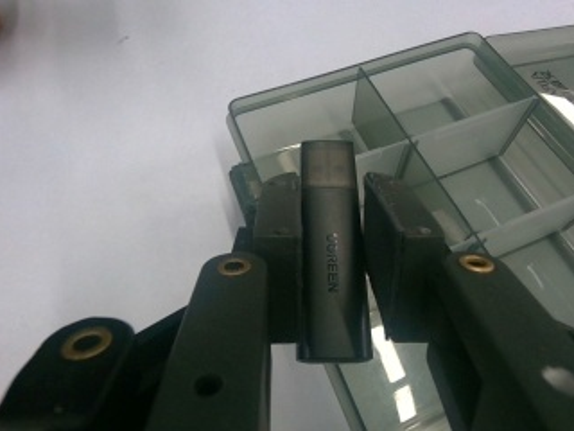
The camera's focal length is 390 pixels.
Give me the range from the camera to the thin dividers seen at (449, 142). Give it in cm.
16.7cm
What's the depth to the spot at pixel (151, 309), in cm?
17.2cm
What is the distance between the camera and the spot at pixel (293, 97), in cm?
17.6cm
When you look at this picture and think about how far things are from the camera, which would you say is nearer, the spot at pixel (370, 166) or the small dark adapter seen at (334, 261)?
the small dark adapter seen at (334, 261)
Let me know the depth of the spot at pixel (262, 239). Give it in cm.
7.9cm
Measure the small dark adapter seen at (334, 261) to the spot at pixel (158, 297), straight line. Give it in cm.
10.6cm
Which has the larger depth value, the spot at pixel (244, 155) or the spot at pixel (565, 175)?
the spot at pixel (565, 175)
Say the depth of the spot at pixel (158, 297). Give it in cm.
17.5cm
